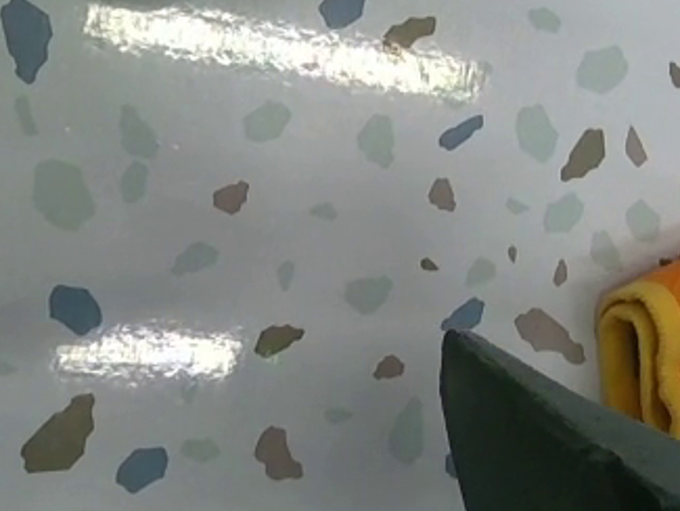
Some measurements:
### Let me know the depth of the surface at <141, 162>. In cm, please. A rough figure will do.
I'd estimate 22 cm.

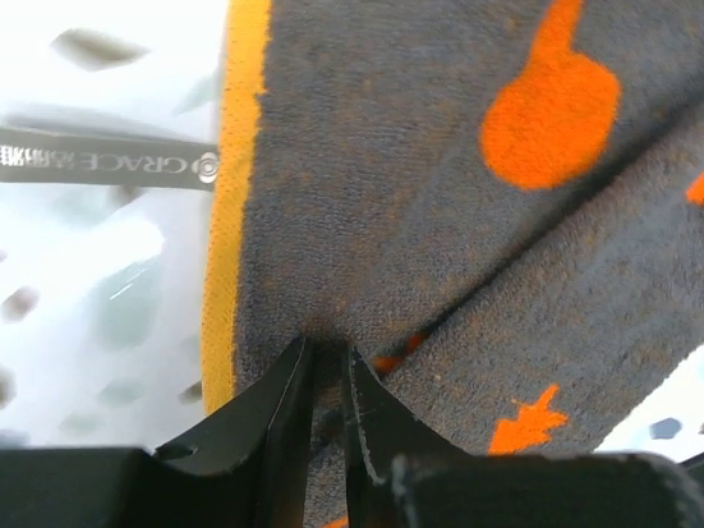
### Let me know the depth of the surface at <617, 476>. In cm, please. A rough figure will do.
I'd estimate 3 cm.

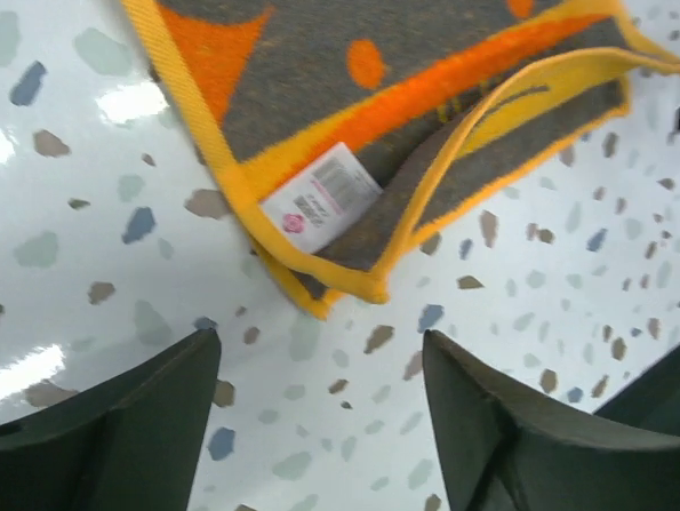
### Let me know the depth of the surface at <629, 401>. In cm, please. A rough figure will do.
I'd estimate 33 cm.

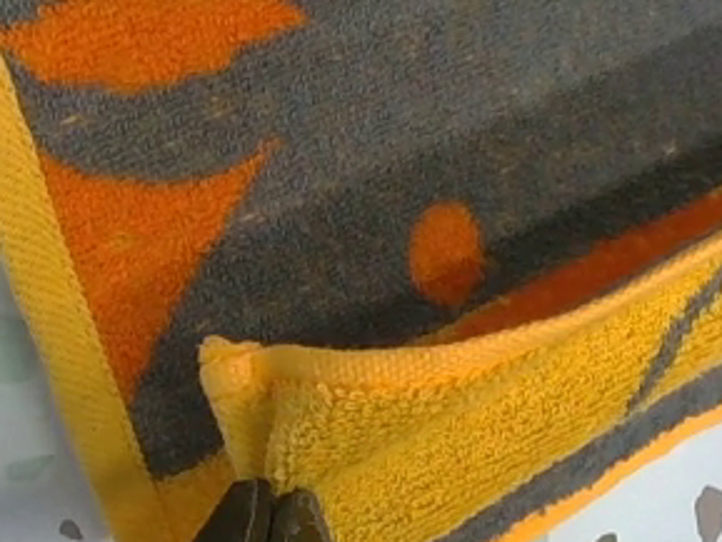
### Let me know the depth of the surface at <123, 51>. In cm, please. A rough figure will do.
I'd estimate 16 cm.

